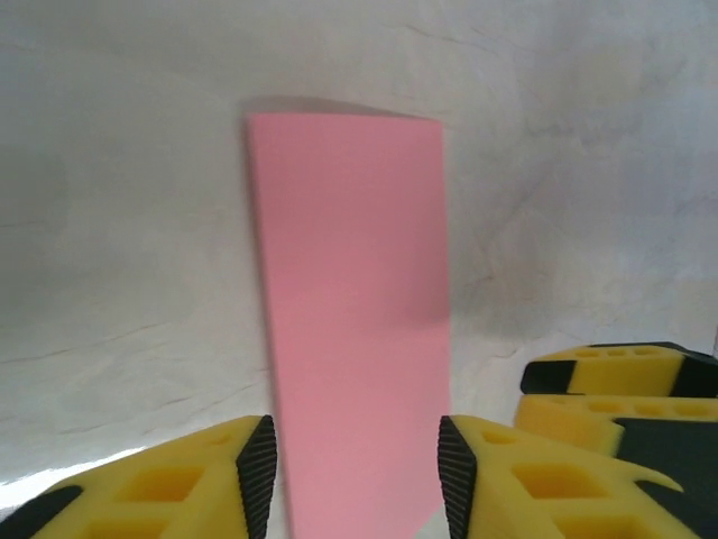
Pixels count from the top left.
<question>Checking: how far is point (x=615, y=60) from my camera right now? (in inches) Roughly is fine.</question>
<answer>Approx. 11 in</answer>
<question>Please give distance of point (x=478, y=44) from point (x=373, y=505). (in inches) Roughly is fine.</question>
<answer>Approx. 9 in</answer>
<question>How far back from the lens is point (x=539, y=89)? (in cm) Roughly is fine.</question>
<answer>Approx. 24 cm</answer>
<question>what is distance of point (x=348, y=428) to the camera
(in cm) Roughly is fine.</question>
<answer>Approx. 18 cm</answer>
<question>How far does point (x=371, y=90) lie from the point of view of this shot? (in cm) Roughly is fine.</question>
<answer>Approx. 17 cm</answer>
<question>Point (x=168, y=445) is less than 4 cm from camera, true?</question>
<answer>No</answer>
